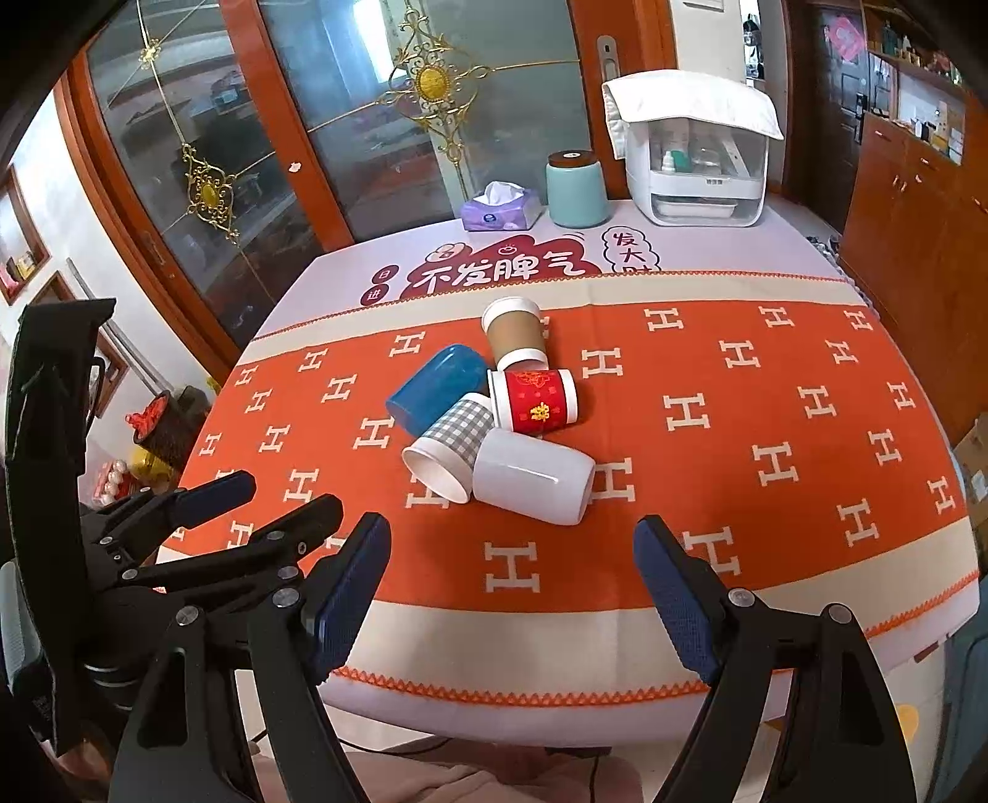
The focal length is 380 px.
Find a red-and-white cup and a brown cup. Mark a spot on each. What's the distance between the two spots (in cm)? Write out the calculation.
Red-and-white cup: at (530, 403), depth ~ 35.1 cm
Brown cup: at (512, 322), depth ~ 40.7 cm
Offset in the image plane ~ 9.4 cm
Depth offset = 40.7 - 35.1 = 5.6 cm
Total distance = sqrt(offset in the image plane**2 + depth offset**2) = sqrt(9.4**2 + 5.6**2) = 10.9 cm
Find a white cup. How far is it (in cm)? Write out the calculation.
Location: (543, 480)
Opposite edges: (476, 460), (589, 494)
Span in pixels = sqrt((589 - 476)**2 + (494 - 460)**2) = 118 px
Physical span ~ 9.8 cm
Distance = focal length * physical span / span in pixels = 380 * 9.8 / 118 = 31.6 cm
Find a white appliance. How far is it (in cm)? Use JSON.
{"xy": [691, 138], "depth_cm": 46.9}
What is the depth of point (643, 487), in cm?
33.8
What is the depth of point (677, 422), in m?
0.370
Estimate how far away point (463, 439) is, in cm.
33.3
